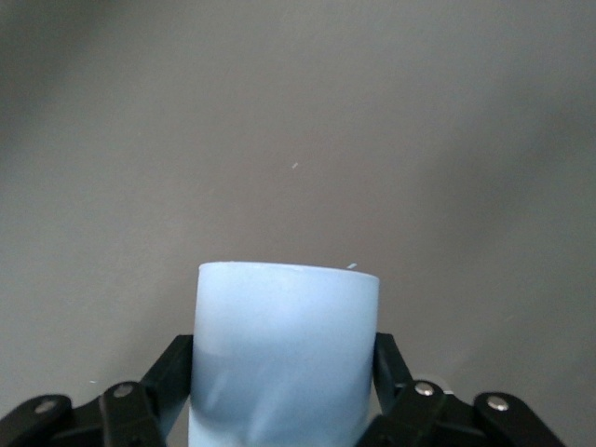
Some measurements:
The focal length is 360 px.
* **estimated 3D distance, pixel [350, 273] to pixel [156, 302]:** 43.1 centimetres.
* **camera proximity pixel [156, 302] vs pixel [230, 407]:** Pixel [230, 407].
* **dist pixel [230, 407] to pixel [282, 150]:** 36.9 centimetres.
* **more distant of pixel [379, 340] / pixel [183, 209]:** Pixel [183, 209].
* **pixel [282, 150] depth estimate:** 45.7 centimetres.
* **depth at pixel [440, 215]:** 46.1 centimetres.
